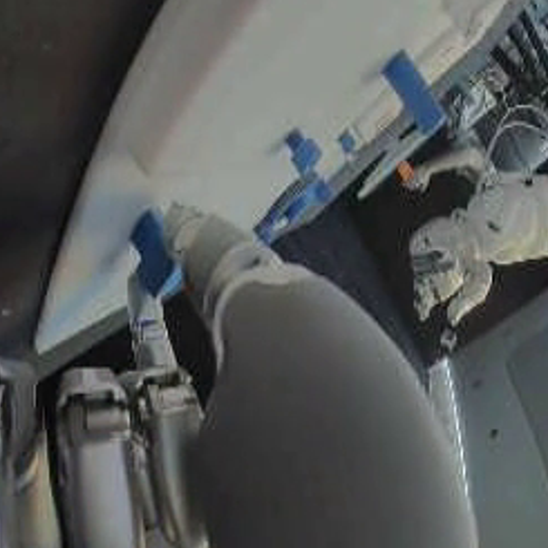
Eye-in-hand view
Input: In this picture, how far from the camera is pixel (157,206)?
Output: 0.12 m
Input: What's the z-distance of pixel (137,121) from the camera?
Output: 0.07 m
Input: I want to know how far pixel (426,124) is from the camera.
Output: 0.15 m
Input: Which has the larger depth value, pixel (137,83) or pixel (374,27)?
Output: pixel (374,27)
Input: Is pixel (383,65) at less than 0.1 m from the camera?
Output: nope
Input: Give me the depth of pixel (320,30).
Output: 0.08 m
Input: how far pixel (137,121) from pixel (374,27)
Output: 0.09 m
